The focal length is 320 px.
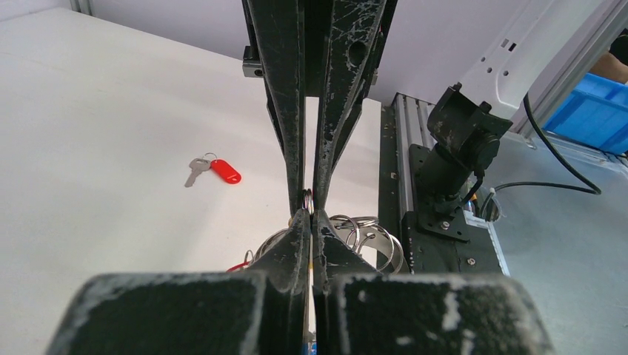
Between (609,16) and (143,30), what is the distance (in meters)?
0.93

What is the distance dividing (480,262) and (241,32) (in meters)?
0.63

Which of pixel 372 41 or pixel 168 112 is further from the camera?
pixel 168 112

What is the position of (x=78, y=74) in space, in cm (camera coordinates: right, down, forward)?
(-37.8, -16.8, 50.2)

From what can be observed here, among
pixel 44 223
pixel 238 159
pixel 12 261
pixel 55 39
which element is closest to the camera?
pixel 12 261

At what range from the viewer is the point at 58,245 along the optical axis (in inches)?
11.41

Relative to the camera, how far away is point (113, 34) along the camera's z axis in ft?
2.06

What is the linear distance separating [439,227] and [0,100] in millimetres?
597

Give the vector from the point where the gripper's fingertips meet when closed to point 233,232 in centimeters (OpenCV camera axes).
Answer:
(-8.8, 4.0, 19.6)

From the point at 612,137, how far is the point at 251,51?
91.7 cm

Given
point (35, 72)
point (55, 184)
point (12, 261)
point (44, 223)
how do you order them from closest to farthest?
point (12, 261), point (44, 223), point (55, 184), point (35, 72)

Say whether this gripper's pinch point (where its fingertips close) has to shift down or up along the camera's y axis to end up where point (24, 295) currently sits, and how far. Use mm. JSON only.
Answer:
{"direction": "down", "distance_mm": 75}

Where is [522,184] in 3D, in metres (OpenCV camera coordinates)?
(0.361, 0.008, 0.555)

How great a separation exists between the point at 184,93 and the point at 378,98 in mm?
422

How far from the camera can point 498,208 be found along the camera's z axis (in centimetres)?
48.8

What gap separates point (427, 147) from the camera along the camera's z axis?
54.6 centimetres

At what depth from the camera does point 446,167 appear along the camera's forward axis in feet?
1.39

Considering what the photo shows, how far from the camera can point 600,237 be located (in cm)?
49.4

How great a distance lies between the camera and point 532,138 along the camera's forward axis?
0.70 m

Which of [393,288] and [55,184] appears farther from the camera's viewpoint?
[55,184]

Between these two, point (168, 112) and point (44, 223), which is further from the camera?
point (168, 112)

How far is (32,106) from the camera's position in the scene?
42.2cm

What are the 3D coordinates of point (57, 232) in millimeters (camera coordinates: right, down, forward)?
(-245, 50, 299)

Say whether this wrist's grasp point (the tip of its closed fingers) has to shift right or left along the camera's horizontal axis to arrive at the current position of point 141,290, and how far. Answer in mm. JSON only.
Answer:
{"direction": "left", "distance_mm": 16}

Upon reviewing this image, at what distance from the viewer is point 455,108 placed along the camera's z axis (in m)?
0.39

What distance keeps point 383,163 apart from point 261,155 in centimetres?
20.1

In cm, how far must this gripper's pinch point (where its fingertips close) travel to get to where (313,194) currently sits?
1.1
